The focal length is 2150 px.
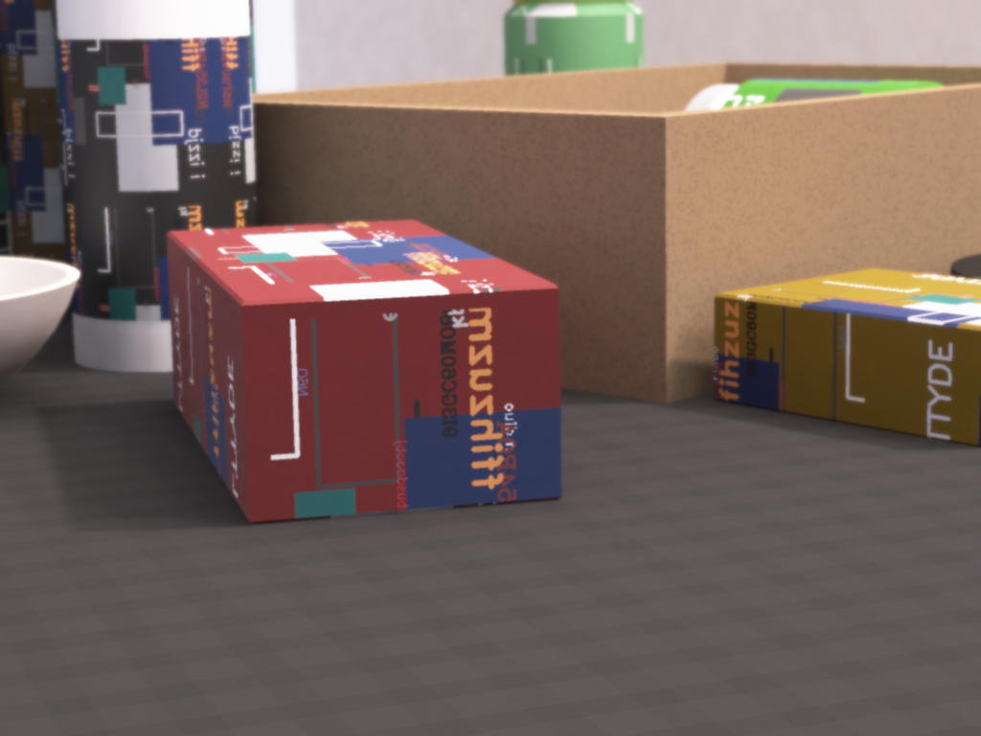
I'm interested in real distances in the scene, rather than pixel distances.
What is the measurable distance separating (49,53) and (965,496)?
0.410 m

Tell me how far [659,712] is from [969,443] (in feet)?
0.665

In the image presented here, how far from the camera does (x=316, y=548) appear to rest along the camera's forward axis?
426 mm

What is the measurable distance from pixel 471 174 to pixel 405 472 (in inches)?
6.60

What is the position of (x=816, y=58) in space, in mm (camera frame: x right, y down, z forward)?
(659, -624, 4340)

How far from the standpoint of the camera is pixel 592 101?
2.716 feet

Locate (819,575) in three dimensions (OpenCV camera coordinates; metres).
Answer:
(0.061, 0.039, 0.400)

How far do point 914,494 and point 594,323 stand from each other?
13.9 centimetres

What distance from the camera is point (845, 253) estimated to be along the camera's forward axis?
0.623 m

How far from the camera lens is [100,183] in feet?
2.030

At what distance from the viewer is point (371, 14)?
220.62 inches

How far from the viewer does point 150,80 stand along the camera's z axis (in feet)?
2.002

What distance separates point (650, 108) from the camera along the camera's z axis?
85.6 centimetres

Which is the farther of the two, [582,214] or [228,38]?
[228,38]

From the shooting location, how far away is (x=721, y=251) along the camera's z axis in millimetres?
577

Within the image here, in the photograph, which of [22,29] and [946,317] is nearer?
[946,317]
